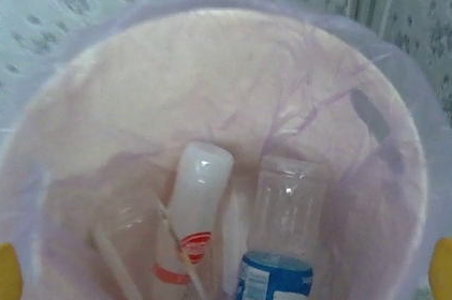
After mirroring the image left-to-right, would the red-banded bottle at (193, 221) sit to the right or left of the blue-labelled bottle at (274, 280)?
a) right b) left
a) right
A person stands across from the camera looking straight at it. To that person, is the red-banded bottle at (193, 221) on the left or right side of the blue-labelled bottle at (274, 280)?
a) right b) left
a) right
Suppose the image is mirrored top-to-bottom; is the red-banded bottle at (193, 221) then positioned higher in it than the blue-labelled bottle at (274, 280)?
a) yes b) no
b) no
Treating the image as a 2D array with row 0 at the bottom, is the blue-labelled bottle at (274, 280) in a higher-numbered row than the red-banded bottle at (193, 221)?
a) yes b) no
b) no
